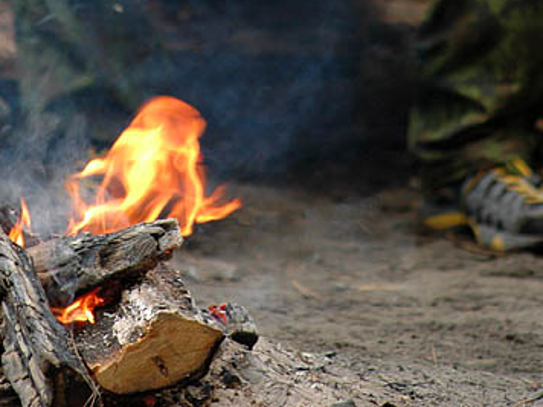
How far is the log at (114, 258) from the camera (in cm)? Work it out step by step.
Edges: (37, 278), (178, 228)
Actual size ≈ 15.0 cm
Apparent size = √((178 − 37)² + (278 − 228)²) = 150 px
Focal length ≈ 6470 px
Distance from the camera = focal length × actual size ÷ apparent size = 6470 × 15.0 ÷ 150 = 647.0 cm
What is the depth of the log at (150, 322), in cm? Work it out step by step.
Edges: (97, 384), (196, 304)
Actual size ≈ 12.7 cm
Apparent size = √((196 − 97)² + (384 − 304)²) = 127 px
Distance from the camera = focal length × actual size ÷ apparent size = 6470 × 12.7 ÷ 127 = 647.0 cm
